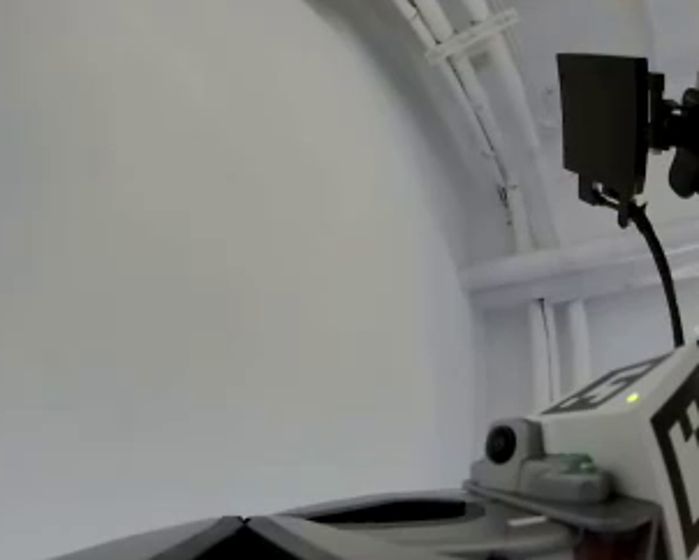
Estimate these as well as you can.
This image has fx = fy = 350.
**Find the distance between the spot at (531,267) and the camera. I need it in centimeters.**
169.8

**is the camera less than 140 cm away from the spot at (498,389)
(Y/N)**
N.

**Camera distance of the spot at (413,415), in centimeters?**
109.4

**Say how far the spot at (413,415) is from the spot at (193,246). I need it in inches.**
34.3

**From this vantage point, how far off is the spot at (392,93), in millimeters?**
1660

